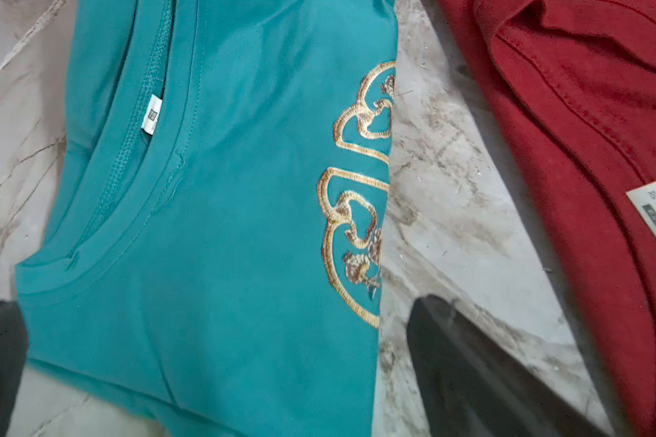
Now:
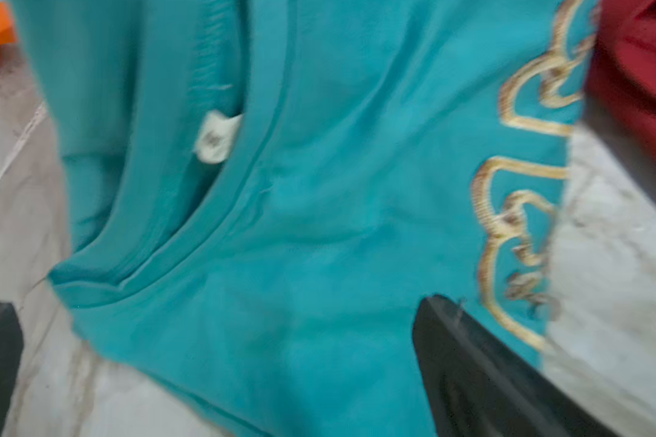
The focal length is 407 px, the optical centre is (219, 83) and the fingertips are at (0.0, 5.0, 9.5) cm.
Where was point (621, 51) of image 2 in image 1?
[494, 44]
